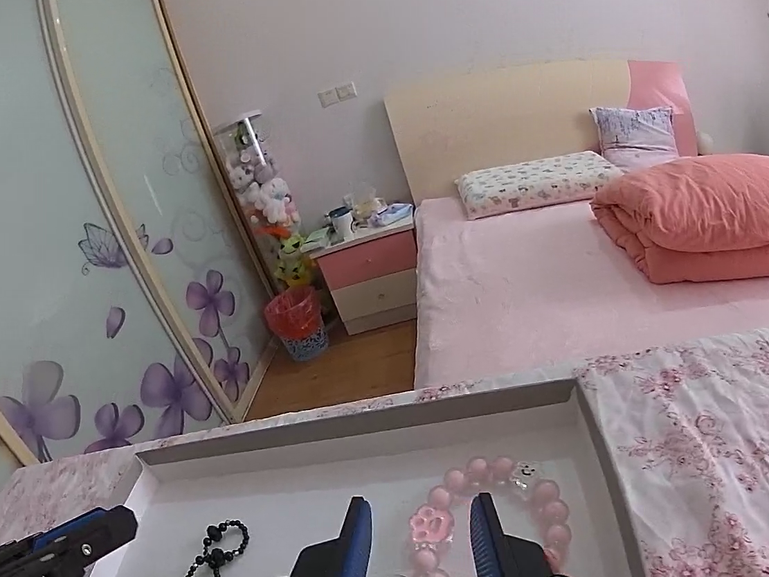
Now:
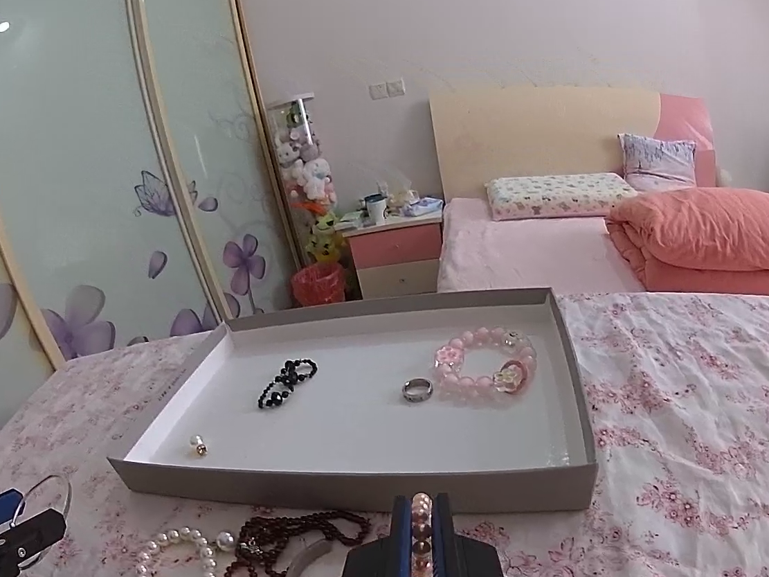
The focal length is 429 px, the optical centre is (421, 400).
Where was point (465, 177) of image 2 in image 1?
[433, 176]
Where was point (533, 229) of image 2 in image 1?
[514, 225]
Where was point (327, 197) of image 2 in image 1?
[289, 217]
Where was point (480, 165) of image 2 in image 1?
[447, 160]
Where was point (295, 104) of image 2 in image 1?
[241, 124]
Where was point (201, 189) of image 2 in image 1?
[153, 231]
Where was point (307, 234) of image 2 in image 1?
[274, 260]
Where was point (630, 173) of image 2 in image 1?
[608, 149]
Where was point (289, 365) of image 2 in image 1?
[213, 533]
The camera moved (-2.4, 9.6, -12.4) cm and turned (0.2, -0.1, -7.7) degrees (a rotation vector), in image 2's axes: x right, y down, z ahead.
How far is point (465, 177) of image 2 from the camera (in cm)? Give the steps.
In image 1: (433, 176)
Lens distortion: too large to triangulate
Estimated depth ~ 190.7 cm
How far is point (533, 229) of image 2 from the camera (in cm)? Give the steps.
In image 1: (514, 225)
Lens distortion: too large to triangulate
Estimated depth ~ 147.7 cm
